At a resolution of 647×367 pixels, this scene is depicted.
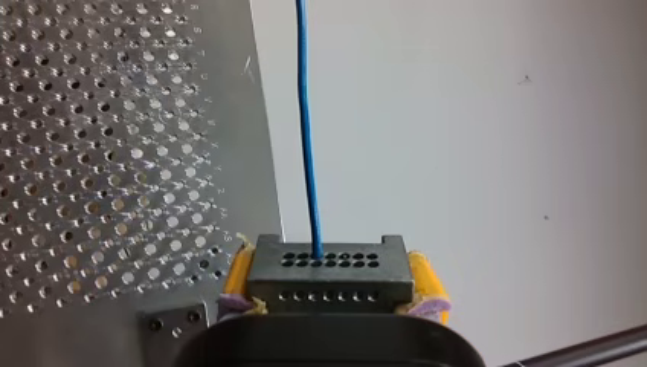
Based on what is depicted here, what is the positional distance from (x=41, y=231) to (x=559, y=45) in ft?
1.813

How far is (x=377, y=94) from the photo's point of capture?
1.531ft

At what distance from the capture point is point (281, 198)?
43.6cm

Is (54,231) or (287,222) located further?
(287,222)

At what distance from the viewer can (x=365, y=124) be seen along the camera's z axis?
0.464m

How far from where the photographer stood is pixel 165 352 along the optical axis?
376mm

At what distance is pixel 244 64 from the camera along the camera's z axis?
1.351 ft

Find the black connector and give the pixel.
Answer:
(328,279)

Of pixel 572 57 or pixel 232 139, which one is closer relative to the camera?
pixel 232 139

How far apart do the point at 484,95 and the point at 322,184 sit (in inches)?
8.04

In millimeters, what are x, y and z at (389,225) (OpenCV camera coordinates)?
(66, 30, 471)

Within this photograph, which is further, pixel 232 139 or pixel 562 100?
pixel 562 100

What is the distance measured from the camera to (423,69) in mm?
478

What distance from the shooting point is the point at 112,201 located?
0.375 metres

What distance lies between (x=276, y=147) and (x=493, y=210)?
0.248 metres

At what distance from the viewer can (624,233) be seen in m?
0.549

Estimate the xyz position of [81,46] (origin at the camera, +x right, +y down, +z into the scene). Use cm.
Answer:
(-19.9, -12.2, 37.6)

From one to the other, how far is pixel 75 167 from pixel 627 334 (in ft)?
2.024
